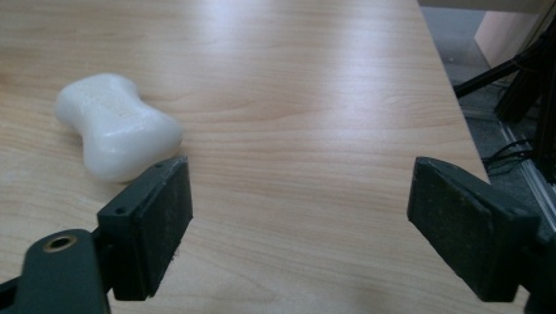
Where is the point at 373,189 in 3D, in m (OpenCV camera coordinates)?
(0.051, 0.017, 0.151)

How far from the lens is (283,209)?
0.143 meters

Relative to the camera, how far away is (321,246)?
5.07 inches

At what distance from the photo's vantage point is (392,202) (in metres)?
0.145

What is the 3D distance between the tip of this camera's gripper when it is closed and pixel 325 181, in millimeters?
47

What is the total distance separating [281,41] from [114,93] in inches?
6.81

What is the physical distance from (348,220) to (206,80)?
163 mm

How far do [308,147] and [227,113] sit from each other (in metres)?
0.065

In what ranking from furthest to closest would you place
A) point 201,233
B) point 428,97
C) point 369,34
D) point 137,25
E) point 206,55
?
1. point 137,25
2. point 369,34
3. point 206,55
4. point 428,97
5. point 201,233

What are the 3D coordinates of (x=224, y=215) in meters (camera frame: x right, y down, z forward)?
(-0.026, 0.029, 0.142)

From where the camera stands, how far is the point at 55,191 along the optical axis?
0.155m

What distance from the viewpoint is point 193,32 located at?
0.309 metres

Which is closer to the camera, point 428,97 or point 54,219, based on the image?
point 54,219

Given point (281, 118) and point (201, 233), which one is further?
point (281, 118)

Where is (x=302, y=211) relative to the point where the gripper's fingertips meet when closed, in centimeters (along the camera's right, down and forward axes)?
(0.4, 2.1, 3.0)

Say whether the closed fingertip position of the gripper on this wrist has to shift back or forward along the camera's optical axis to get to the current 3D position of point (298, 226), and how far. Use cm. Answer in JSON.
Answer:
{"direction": "forward", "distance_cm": 2.4}

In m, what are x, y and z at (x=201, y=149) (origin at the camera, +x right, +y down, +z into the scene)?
(-0.047, -0.004, 0.175)

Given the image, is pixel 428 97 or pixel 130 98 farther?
pixel 428 97

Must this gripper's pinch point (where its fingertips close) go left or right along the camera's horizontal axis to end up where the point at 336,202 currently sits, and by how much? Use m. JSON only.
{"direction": "right", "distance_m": 0.021}

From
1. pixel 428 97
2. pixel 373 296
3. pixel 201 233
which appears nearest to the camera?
pixel 373 296

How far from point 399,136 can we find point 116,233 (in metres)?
0.165

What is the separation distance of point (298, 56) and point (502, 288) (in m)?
0.232

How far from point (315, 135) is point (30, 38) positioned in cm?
34.2

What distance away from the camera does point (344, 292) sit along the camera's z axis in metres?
0.115

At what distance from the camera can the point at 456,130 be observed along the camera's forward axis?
7.21 inches

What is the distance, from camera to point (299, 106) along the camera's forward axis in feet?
0.672

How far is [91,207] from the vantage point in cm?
14.7
